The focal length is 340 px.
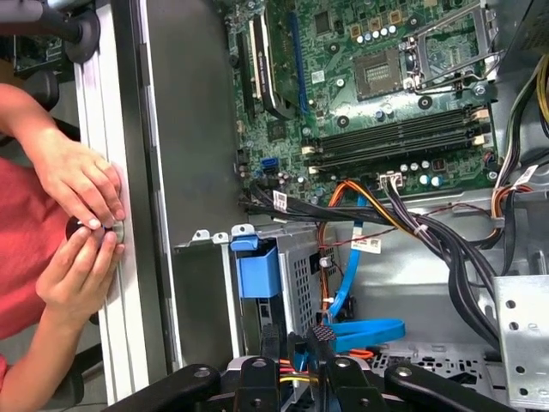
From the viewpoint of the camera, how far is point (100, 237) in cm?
46.6

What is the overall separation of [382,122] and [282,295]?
0.196m

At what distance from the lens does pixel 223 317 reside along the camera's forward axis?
1.048 ft

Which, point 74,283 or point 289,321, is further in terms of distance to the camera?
point 74,283

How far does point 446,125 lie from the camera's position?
0.290 m

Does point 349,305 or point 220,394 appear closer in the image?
point 220,394

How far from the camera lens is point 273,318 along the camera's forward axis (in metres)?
0.222

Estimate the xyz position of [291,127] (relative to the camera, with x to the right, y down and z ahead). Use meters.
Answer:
(0.020, -0.087, 0.362)

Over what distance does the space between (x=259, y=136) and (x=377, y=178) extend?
0.454ft

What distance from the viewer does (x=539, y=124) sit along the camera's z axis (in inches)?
10.84

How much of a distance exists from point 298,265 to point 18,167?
66.7cm

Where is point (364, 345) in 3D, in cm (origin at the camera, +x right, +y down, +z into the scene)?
(4.8, 7.1, 17.7)

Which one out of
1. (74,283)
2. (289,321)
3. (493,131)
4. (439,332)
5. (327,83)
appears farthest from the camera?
(74,283)

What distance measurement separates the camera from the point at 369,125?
327 mm

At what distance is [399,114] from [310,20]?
139mm

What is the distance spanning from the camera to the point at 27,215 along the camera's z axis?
0.646 m

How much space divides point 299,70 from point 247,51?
2.83 inches

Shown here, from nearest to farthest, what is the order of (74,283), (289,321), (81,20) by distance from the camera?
(289,321) → (74,283) → (81,20)

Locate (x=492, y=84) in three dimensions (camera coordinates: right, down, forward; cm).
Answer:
(19.0, -10.8, 29.0)

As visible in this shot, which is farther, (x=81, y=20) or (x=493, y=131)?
(x=81, y=20)

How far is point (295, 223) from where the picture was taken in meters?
0.312

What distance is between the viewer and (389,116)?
0.318 m

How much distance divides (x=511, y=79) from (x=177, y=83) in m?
0.282
